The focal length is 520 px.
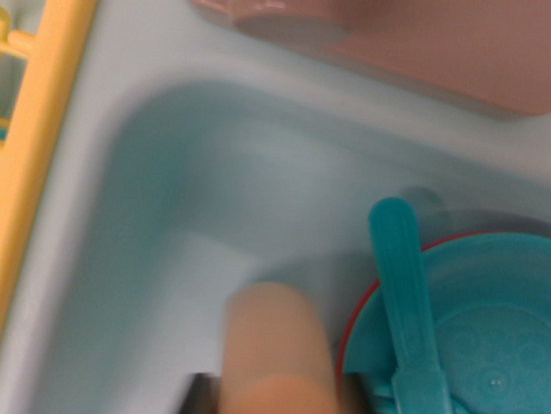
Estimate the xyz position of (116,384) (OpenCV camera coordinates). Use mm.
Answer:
(-56, 59, 182)

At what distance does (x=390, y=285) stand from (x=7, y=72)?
0.483ft

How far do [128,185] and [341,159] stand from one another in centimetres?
7.2

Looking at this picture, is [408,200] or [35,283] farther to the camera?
[408,200]

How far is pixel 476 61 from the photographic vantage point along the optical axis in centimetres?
10.1

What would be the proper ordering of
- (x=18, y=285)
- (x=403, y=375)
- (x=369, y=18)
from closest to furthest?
1. (x=369, y=18)
2. (x=18, y=285)
3. (x=403, y=375)

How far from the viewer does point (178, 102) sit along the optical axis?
12.9 cm

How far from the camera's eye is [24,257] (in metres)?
0.121

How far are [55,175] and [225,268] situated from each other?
7.7cm

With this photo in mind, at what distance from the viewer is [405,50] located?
10.1 cm

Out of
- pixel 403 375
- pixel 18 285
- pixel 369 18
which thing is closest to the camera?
pixel 369 18

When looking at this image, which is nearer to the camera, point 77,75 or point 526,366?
point 77,75

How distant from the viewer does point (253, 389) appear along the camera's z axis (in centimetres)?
12.3

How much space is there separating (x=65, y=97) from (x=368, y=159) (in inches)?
3.80

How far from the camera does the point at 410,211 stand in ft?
0.547

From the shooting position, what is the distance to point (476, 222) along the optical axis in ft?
0.584

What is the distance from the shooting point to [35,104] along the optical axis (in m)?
0.113

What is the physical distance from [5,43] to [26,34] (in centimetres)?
7.3

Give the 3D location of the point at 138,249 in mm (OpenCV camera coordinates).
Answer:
(-43, 12, 162)

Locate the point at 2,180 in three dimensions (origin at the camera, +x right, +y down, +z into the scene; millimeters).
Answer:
(-60, -7, 115)

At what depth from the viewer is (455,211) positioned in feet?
0.582

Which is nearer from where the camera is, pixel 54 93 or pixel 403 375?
pixel 54 93

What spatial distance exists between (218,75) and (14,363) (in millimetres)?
83
